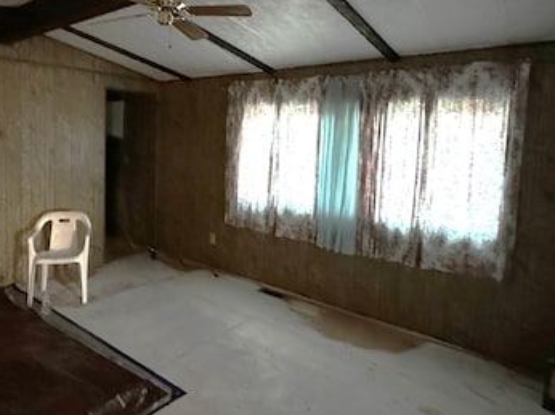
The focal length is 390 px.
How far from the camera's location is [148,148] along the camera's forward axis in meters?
4.95

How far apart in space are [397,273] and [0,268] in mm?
3558

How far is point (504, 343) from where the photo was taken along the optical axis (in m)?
3.10

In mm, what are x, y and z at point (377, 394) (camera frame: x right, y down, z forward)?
(543, 1081, 2601)

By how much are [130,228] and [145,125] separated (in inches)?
56.6

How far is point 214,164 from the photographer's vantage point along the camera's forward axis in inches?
173

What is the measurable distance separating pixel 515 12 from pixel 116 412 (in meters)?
3.09

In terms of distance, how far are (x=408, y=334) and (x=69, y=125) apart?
3645 millimetres

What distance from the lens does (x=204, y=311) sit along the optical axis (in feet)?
11.3

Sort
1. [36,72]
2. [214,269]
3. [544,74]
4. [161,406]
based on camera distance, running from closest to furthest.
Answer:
[161,406] < [544,74] < [36,72] < [214,269]

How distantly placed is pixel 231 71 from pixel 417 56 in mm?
1755

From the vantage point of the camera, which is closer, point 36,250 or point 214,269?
point 36,250

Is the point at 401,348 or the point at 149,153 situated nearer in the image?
the point at 401,348

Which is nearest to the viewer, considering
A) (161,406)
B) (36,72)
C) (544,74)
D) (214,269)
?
(161,406)

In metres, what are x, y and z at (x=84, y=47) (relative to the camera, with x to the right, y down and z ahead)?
(-2.00, -1.66, 3.63)

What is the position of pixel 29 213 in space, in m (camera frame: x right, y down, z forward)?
(-2.48, 0.06, 3.58)

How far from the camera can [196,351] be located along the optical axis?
2811 millimetres

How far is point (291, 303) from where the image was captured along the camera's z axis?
3.83m

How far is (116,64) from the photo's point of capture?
13.4 ft

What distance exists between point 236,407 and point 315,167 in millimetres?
2079

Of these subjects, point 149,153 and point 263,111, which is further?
point 149,153

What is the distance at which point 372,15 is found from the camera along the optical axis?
2.46m

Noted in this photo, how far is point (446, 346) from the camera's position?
3278 mm
